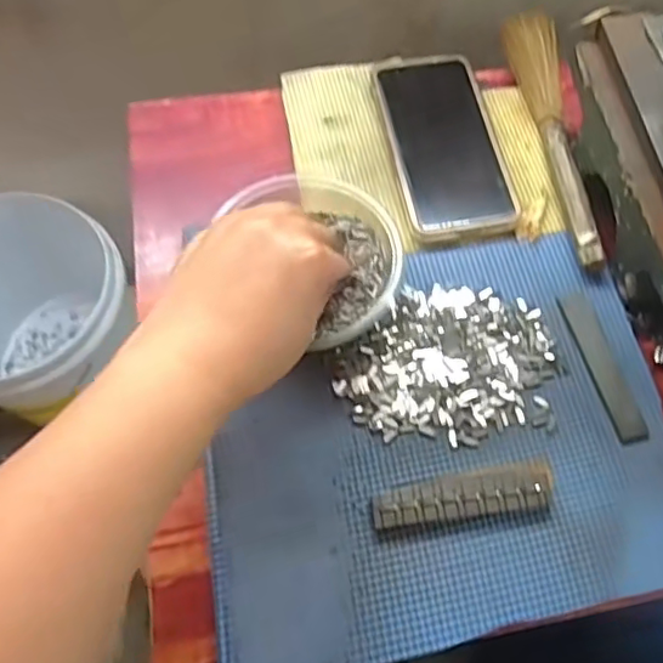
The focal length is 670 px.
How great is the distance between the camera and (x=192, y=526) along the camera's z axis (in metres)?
0.388

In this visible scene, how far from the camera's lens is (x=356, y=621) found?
35.3 centimetres

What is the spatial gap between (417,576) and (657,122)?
0.304m

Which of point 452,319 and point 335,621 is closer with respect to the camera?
point 335,621

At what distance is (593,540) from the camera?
1.204ft

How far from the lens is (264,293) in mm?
317

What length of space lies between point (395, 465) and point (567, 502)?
101 mm

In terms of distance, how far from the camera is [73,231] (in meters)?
1.101

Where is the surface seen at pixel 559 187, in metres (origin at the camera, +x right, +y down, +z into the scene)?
(0.164, -0.101, 0.456)

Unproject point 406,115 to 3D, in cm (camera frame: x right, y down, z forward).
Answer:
(5.9, -15.5, 48.1)

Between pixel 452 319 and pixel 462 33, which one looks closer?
pixel 452 319

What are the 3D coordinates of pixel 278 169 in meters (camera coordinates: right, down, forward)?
(-0.032, -0.118, 0.496)

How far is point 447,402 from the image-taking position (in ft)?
1.300

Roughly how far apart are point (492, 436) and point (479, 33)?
45.3cm

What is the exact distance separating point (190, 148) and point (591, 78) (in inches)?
11.25

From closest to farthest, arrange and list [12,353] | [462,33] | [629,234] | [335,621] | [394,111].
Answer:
[335,621] < [629,234] < [394,111] < [462,33] < [12,353]

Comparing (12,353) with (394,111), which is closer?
(394,111)

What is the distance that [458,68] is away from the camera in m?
0.502

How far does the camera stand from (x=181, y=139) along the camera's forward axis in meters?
0.508

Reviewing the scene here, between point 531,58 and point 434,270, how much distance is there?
19.8 cm

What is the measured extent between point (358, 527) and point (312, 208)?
20.0cm

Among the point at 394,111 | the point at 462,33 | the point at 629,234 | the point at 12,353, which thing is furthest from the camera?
the point at 12,353

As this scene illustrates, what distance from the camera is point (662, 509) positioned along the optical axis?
367 mm
